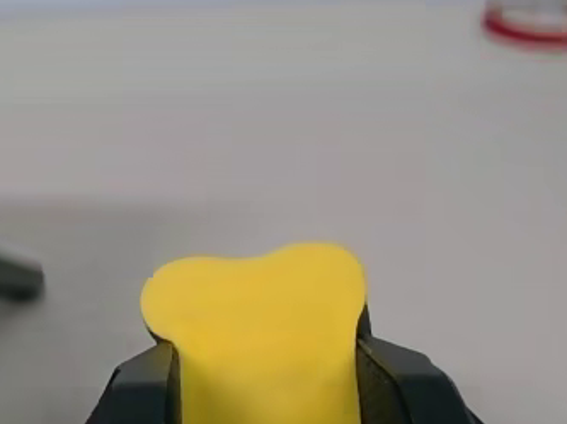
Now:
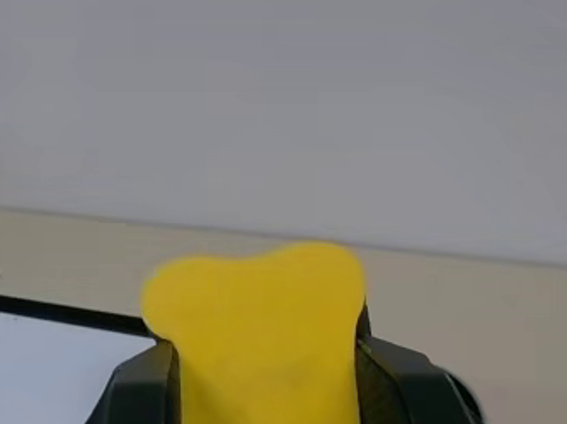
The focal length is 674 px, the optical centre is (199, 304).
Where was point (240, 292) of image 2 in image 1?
moved
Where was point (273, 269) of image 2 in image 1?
moved
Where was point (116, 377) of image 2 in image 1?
on the gripper
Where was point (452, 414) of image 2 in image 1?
on the gripper
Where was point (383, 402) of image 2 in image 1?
on the gripper
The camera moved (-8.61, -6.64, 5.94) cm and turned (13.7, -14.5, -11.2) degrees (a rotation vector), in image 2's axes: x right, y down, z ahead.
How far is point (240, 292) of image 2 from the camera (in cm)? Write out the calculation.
In image 1: it moved, so can't triangulate
Estimated depth ≈ 10.7 cm
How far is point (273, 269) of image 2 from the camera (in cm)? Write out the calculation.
In image 1: it moved, so can't triangulate
Estimated depth ≈ 10.8 cm
